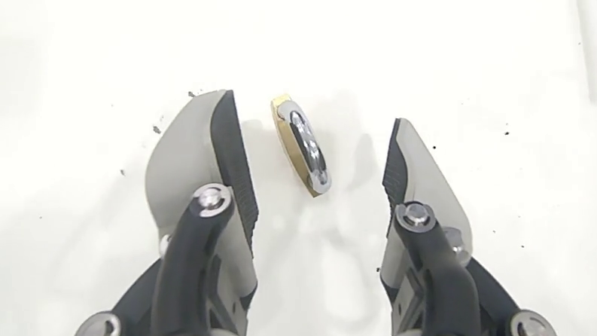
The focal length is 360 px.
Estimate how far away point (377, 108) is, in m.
0.191
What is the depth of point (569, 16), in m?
0.208
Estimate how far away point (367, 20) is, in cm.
19.0
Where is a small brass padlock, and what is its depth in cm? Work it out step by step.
Position in the image: (300, 147)
Edges: (280, 96), (321, 193)
Size in pixels = √((321 - 280)² + (193 - 96)²) = 105 px
Actual size ≈ 4.8 cm
Distance from the camera = focal length × actual size / size in pixels = 360 × 4.8 / 105 = 16.5 cm
